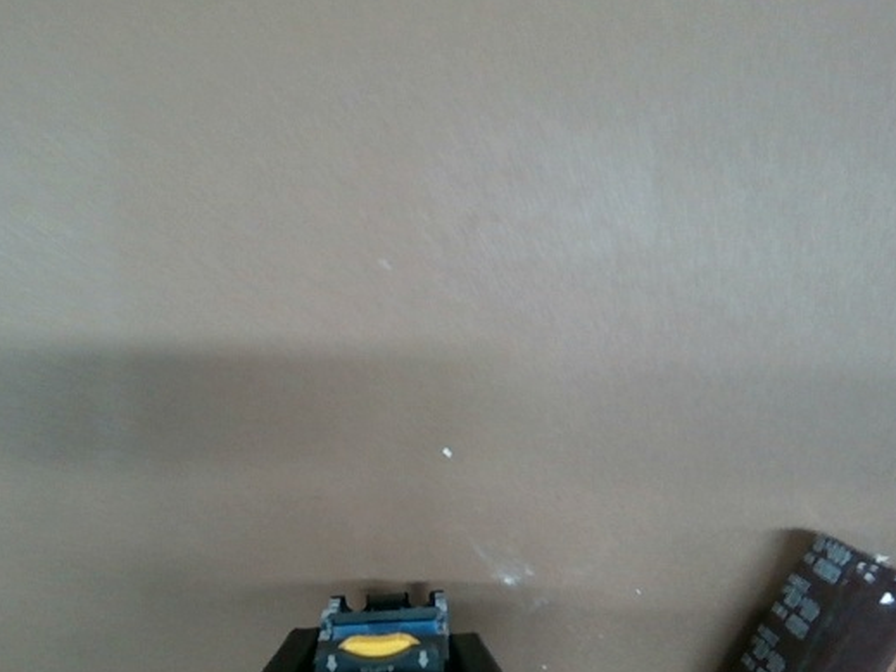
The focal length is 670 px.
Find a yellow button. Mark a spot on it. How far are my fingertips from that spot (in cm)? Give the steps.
Where the fingertips would meet: at (388, 666), depth ≈ 16.4 cm
Yellow button: at (373, 646), depth ≈ 13.7 cm
Ahead = object depth - fingertip depth = 13.7 - 16.4 = -2.7 cm
Right of the fingertips ≈ -0.1 cm
Down from the fingertips ≈ -1.4 cm
Straight-line distance = sqrt(ahead^2 + right^2 + down^2) = sqrt((-2.7)^2 + (-0.1)^2 + (-1.4)^2) = 3.0 cm
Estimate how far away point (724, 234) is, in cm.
16.9
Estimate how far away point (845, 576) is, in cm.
16.6
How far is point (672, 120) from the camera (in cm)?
16.4
